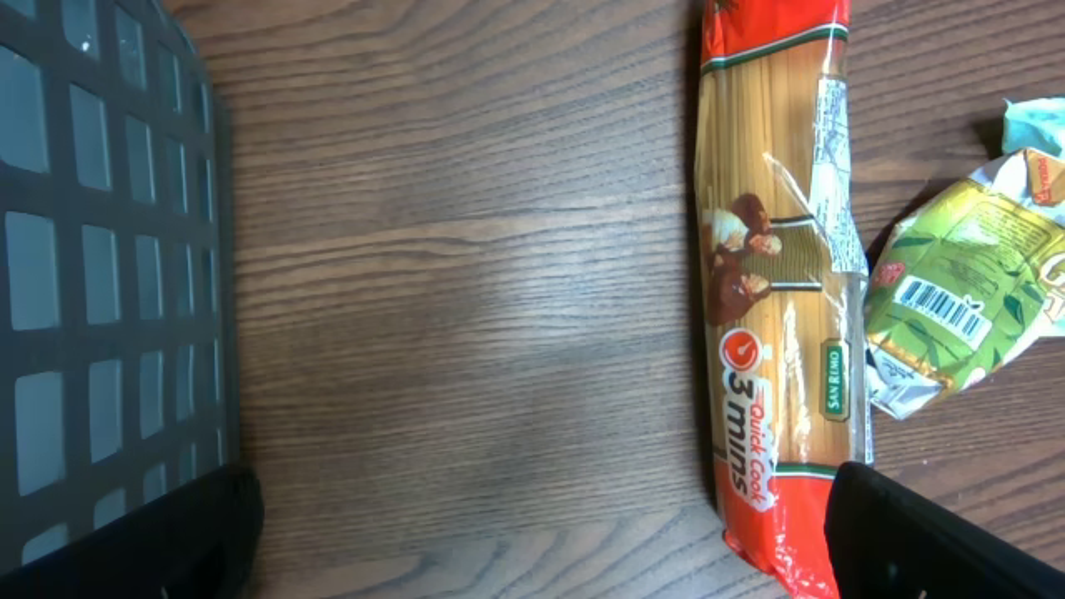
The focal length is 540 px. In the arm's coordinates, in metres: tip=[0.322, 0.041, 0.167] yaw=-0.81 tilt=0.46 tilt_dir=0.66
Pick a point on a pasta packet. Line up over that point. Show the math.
Pasta packet: at (786, 272)
Where the gripper would land: (514, 370)
Gap right in the image: about 0.111 m
Gap up in the image: about 0.047 m
Image right, in the arm's axes = (cos(yaw), sin(yaw)) = (cos(-0.81), sin(-0.81)) = (0.689, -0.724)
Image up, in the arm's axes = (-sin(yaw), cos(yaw)) = (0.724, 0.689)
Move = gap right * image right + gap up * image up = 0.111 * (0.689, -0.724) + 0.047 * (0.724, 0.689) = (0.111, -0.048) m
New position = tip + move = (0.322, 0.041) + (0.111, -0.048) = (0.433, -0.007) m
Distance to move = sqrt(0.111^2 + (-0.048)^2) = 0.121 m
Lined up already (within 0.02 m)? 0.121 >= 0.02, so no
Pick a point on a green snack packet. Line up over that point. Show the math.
Green snack packet: at (967, 290)
Where the gripper would land: (514, 370)
Gap right in the image: about 0.199 m
Gap up in the image: about 0.041 m
Image right, in the arm's axes = (cos(yaw), sin(yaw)) = (cos(-0.81), sin(-0.81)) = (0.689, -0.724)
Image up, in the arm's axes = (-sin(yaw), cos(yaw)) = (0.724, 0.689)
Move = gap right * image right + gap up * image up = 0.199 * (0.689, -0.724) + 0.041 * (0.724, 0.689) = (0.167, -0.116) m
New position = tip + move = (0.322, 0.041) + (0.167, -0.116) = (0.489, -0.075) m
Distance to move = sqrt(0.167^2 + (-0.116)^2) = 0.203 m
Lined up already (within 0.02 m)? 0.203 >= 0.02, so no
